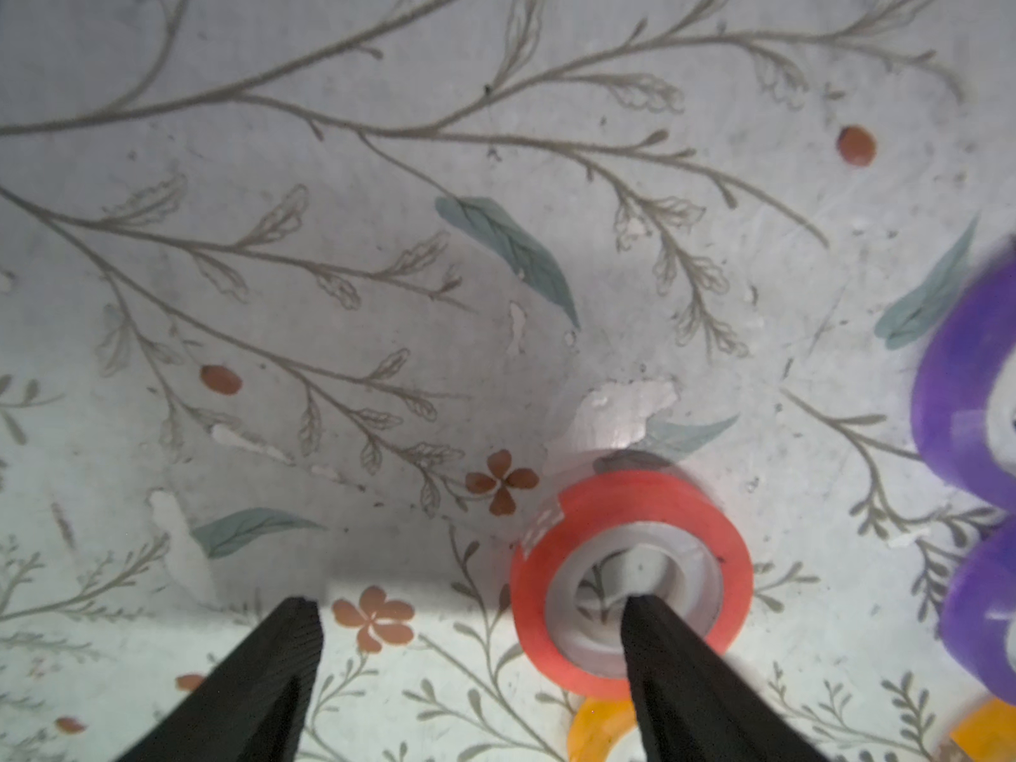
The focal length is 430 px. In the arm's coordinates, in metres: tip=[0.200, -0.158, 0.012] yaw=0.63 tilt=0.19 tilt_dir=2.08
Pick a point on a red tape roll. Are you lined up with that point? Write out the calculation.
Red tape roll: pixel (628, 501)
Spot straight below the gripper: (482, 595)
Offset right in the image ≈ 0.031 m
Offset up in the image ≈ 0.026 m
Image right, in the arm's axes = (cos(yaw), sin(yaw)) = (cos(0.63), sin(0.63)) = (0.808, 0.589)
Image up, in the arm's axes = (-sin(yaw), cos(yaw)) = (-0.589, 0.808)
Move = offset right · image right + offset up · image up = 0.031 · (0.808, 0.589) + 0.026 · (-0.589, 0.808) = (0.010, 0.039) m
Goal = tip + move = (0.200, -0.158) + (0.010, 0.039) = (0.210, -0.119) m
Distance to move = √(0.010² + 0.039²) = 0.040 m
Lined up (within 0.02 m)? 0.040 ≥ 0.02, so no
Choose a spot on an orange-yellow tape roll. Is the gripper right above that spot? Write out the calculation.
Orange-yellow tape roll: pixel (602, 723)
Spot straight below the gripper: (482, 595)
Offset right in the image ≈ 0.033 m
Offset up in the image ≈ -0.039 m
Image right, in the arm's axes = (cos(yaw), sin(yaw)) = (cos(0.63), sin(0.63)) = (0.808, 0.589)
Image up, in the arm's axes = (-sin(yaw), cos(yaw)) = (-0.589, 0.808)
Move = offset right · image right + offset up · image up = 0.033 · (0.808, 0.589) + (-0.039) · (-0.589, 0.808) = (0.050, -0.012) m
Goal = tip + move = (0.200, -0.158) + (0.050, -0.012) = (0.250, -0.170) m
Distance to move = √(0.050² + (-0.012)²) = 0.051 m
Lined up (within 0.02 m)? 0.051 ≥ 0.02, so no
